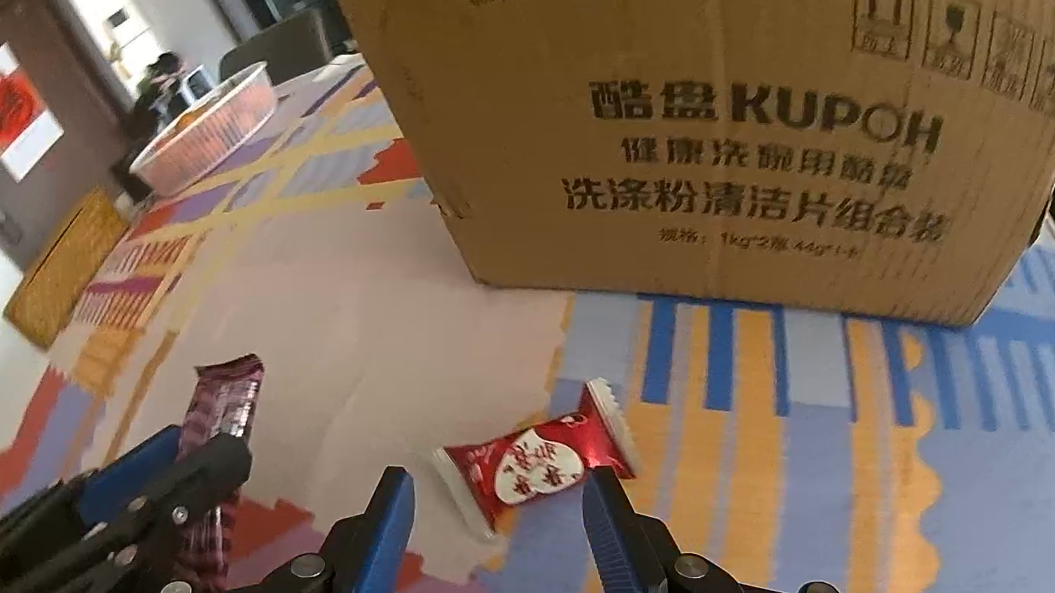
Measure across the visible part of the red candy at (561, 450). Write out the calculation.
Physical size ≈ 6.3 cm
Endpoints: (454, 498), (625, 423)
Size in pixels = √((625 − 454)² + (498 − 423)²) = 187 px
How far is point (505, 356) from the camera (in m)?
0.19
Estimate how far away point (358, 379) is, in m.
0.21
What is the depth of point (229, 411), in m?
0.15
